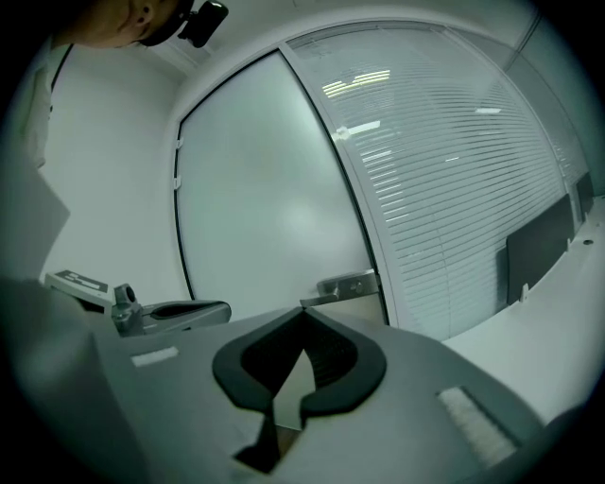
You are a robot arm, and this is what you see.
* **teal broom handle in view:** no
* **range to the handle @ (345, 286):** 370 mm
